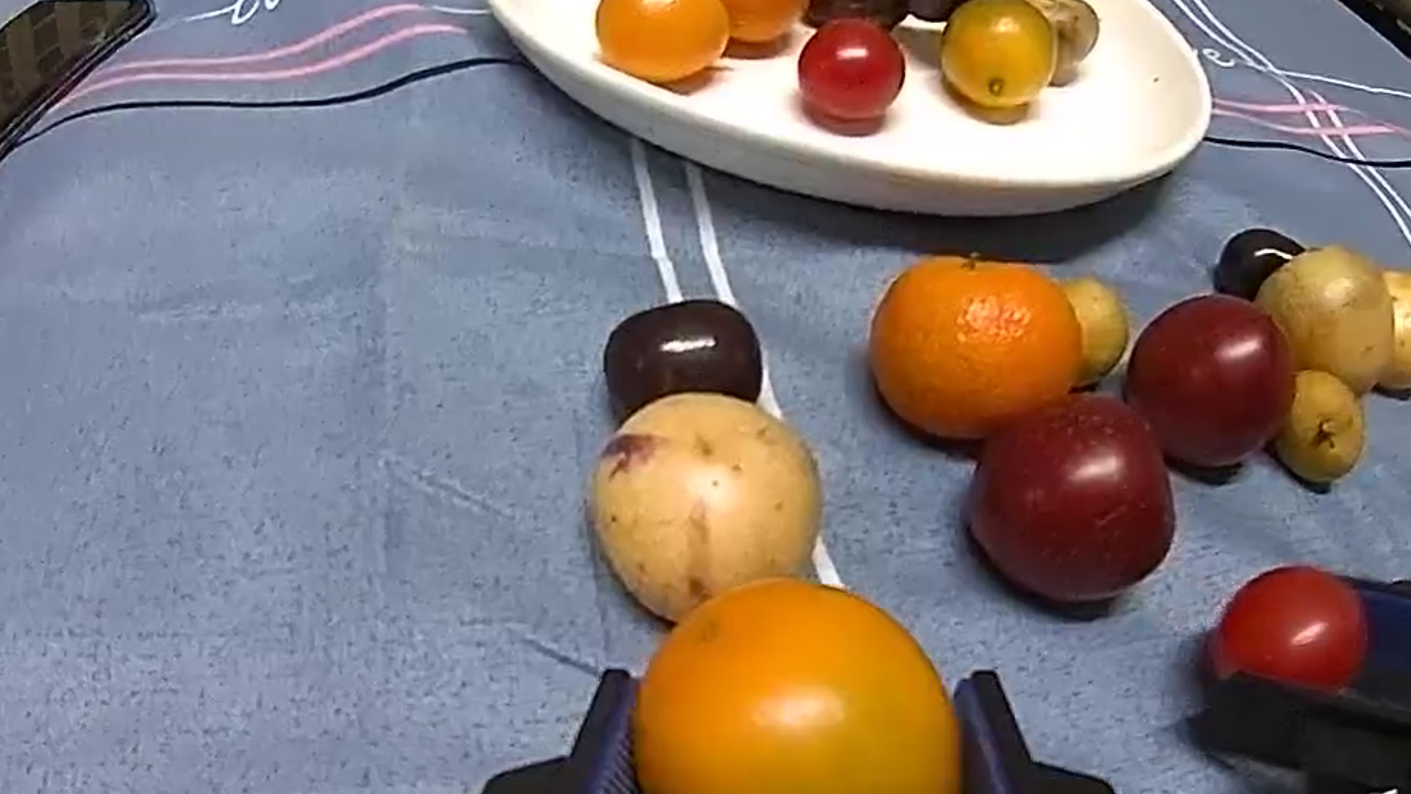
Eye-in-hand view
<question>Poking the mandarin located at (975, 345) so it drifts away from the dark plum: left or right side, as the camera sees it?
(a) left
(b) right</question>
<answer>(a)</answer>
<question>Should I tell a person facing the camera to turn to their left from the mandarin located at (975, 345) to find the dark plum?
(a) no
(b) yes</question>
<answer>(a)</answer>
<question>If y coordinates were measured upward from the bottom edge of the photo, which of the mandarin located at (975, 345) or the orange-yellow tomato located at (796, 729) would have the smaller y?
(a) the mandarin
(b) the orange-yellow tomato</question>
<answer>(b)</answer>
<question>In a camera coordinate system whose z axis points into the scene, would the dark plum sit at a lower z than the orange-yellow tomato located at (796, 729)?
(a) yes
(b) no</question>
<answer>(b)</answer>
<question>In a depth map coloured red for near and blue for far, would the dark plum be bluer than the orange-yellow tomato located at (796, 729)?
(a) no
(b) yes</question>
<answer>(b)</answer>
